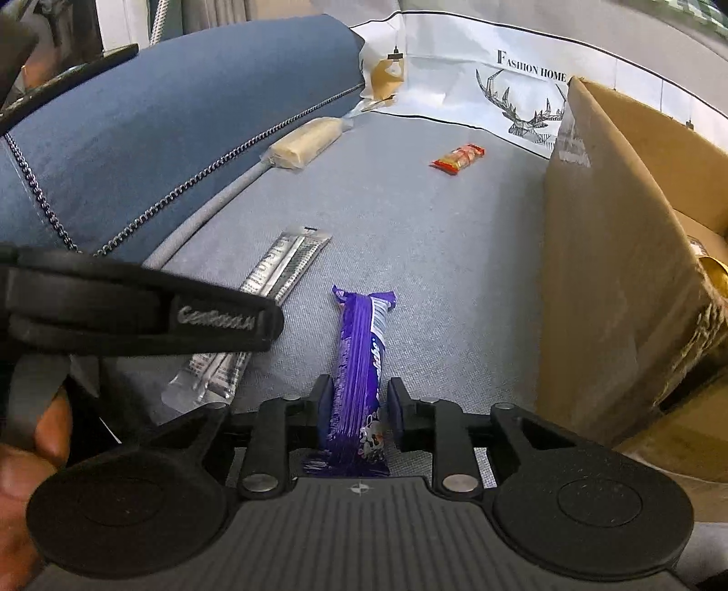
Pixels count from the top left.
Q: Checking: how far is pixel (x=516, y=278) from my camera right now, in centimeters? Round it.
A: Roughly 23 centimeters from the viewpoint.
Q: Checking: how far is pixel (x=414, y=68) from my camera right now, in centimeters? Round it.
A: Roughly 49 centimeters from the viewpoint.
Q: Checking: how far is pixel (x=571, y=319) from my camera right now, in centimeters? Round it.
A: Roughly 15 centimeters from the viewpoint.
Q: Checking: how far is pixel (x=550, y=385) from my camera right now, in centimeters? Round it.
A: Roughly 16 centimeters from the viewpoint.
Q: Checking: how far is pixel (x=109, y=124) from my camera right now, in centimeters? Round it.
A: Roughly 17 centimeters from the viewpoint.
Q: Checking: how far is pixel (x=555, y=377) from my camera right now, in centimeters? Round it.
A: Roughly 15 centimeters from the viewpoint.
